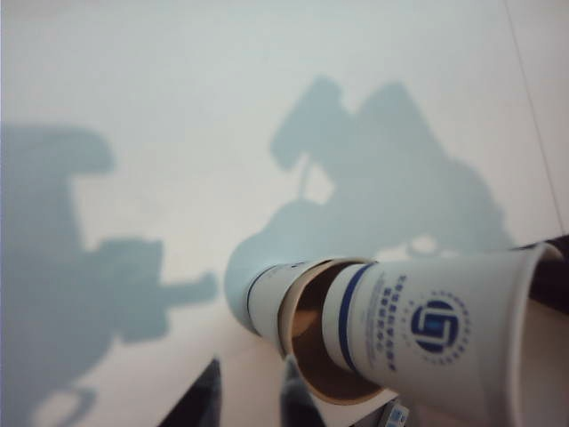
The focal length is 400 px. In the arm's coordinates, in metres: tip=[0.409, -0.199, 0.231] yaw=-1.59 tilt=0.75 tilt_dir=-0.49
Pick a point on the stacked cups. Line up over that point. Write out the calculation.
Stacked cups: pixel (284, 303)
Where the gripper would land: (165, 307)
Offset right in the image ≈ 0.051 m
Offset up in the image ≈ 0.008 m
Image right, in the arm's axes = (cos(yaw), sin(yaw)) = (cos(-1.59), sin(-1.59)) = (-0.019, -1.000)
Image up, in the arm's axes = (-sin(yaw), cos(yaw)) = (1.000, -0.019)
Move = offset right × image right + offset up × image up = 0.051 × (-0.019, -1.000) + 0.008 × (1.000, -0.019) = (0.007, -0.051) m
Goal = tip + move = (0.409, -0.199) + (0.007, -0.051) = (0.416, -0.250) m
Distance to move = √(0.007² + (-0.051)²) = 0.051 m
Already lined up (within 0.02 m)? 0.051 ≥ 0.02, so no
